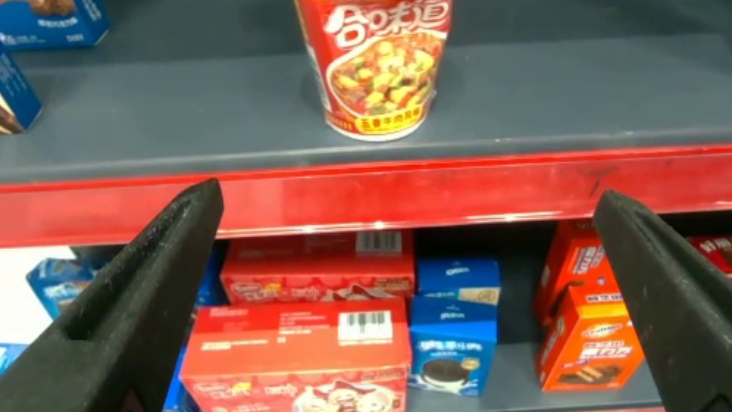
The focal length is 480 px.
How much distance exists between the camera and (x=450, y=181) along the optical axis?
0.266 meters

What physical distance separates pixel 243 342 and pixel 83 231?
244mm

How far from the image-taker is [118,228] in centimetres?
29.8

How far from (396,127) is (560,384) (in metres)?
0.446

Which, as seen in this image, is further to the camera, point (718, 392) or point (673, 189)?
point (673, 189)

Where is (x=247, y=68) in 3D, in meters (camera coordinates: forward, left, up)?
(0.365, 0.088, 0.102)

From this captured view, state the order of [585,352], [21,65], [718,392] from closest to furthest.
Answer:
[718,392], [21,65], [585,352]

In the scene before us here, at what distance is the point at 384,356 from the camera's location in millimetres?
483

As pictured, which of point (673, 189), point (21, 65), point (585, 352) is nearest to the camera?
point (673, 189)

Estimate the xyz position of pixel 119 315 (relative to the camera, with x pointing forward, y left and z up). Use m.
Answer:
(0.084, 0.043, -0.019)

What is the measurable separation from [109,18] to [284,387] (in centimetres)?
39.1

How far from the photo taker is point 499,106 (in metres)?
0.319

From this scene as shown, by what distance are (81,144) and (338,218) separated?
0.559 ft

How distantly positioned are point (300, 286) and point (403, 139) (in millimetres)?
320

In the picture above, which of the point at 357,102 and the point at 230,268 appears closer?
the point at 357,102

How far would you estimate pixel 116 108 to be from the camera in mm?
334

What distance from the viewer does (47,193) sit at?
28.3 centimetres

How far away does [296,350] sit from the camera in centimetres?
49.2

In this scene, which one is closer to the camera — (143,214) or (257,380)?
(143,214)

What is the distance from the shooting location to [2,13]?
0.393 meters

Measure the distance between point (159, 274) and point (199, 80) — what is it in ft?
0.966

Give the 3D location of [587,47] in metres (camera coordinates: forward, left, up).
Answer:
(0.371, -0.170, 0.121)

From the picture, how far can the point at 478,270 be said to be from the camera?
56.7cm
